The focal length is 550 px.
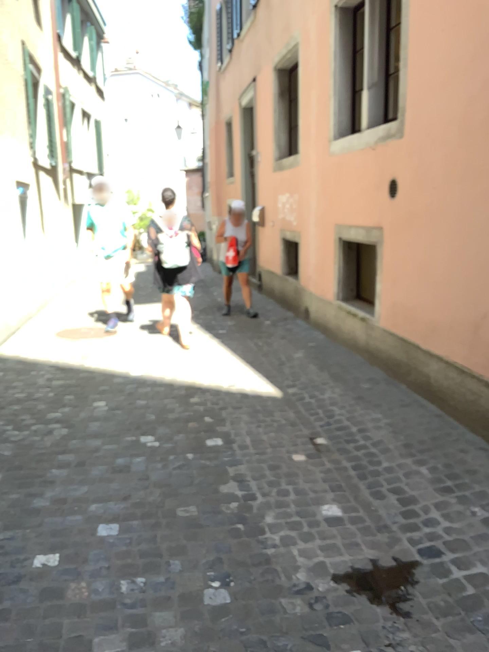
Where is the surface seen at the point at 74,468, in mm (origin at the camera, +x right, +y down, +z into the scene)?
(-929, 783, 2971)

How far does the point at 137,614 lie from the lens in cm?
192

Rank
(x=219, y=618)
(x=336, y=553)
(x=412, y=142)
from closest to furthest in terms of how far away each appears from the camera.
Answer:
(x=219, y=618) → (x=336, y=553) → (x=412, y=142)

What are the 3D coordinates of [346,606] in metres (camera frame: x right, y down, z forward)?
(0.37, 1.03, 2.01)

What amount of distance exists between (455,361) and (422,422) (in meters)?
0.44

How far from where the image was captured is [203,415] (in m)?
3.83

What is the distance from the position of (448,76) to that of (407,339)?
1799 mm

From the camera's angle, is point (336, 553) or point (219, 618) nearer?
point (219, 618)

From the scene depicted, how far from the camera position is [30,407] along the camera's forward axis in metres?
3.85

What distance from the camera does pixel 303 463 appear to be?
10.2 feet

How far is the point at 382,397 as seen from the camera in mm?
3992

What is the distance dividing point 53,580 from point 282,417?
200 cm

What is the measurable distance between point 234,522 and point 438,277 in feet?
6.88

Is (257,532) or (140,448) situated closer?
(257,532)

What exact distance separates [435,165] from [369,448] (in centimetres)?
186

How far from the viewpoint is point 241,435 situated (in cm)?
350

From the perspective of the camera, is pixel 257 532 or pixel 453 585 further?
pixel 257 532

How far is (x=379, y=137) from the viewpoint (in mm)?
4387

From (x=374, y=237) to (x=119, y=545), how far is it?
10.7ft

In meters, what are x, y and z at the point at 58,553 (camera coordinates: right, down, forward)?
(-0.76, 0.93, 2.24)

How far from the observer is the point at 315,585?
2105 millimetres

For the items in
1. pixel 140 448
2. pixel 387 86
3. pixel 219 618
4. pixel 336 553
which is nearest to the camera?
pixel 219 618

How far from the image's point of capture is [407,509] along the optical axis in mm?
2596
